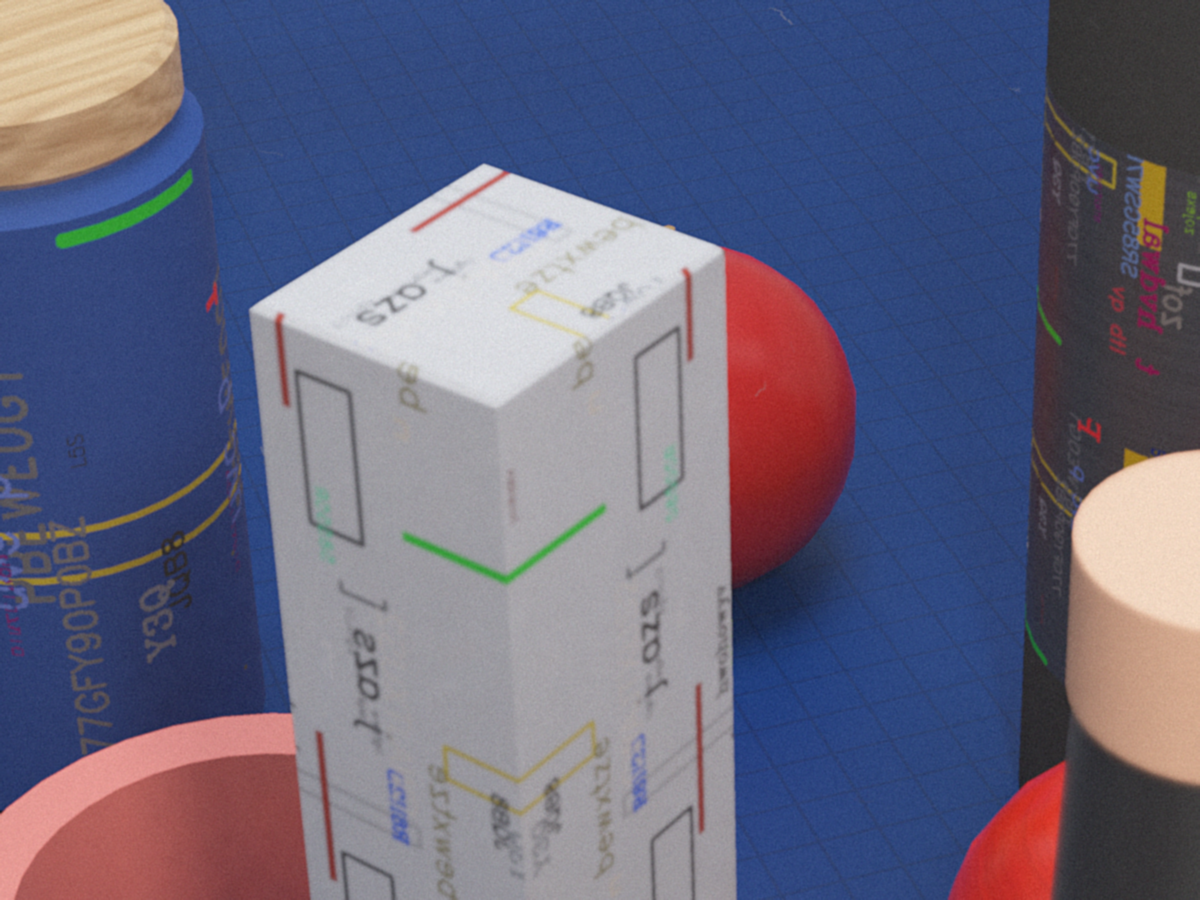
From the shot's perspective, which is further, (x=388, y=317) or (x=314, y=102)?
(x=314, y=102)

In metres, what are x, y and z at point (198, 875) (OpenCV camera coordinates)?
(-0.070, 0.074, 0.605)

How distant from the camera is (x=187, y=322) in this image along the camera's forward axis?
2.003 ft

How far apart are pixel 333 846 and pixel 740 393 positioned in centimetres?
23.6

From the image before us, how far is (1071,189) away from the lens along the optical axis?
0.566m

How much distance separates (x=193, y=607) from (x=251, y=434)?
13.6 centimetres

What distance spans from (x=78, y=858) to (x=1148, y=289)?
0.663 ft

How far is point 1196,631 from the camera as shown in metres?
0.306

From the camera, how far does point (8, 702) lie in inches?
24.99

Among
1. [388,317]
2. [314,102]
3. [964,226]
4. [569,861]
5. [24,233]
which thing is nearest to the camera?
[388,317]

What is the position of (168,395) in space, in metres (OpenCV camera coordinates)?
(-0.076, -0.010, 0.612)

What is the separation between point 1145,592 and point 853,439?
38.5 cm

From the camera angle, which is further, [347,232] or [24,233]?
[347,232]

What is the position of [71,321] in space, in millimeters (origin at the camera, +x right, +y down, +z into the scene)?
(-90, -22, 592)

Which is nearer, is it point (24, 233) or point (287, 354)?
point (287, 354)

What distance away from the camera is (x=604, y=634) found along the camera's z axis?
0.424 m

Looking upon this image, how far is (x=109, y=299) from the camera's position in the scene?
59.4 centimetres

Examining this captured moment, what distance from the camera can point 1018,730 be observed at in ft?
2.198

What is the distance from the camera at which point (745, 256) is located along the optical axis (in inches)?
27.60

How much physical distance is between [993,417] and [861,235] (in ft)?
0.282

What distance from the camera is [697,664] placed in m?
0.445

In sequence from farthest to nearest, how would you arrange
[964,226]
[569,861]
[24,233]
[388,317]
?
1. [964,226]
2. [24,233]
3. [569,861]
4. [388,317]

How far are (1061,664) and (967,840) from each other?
0.153 ft
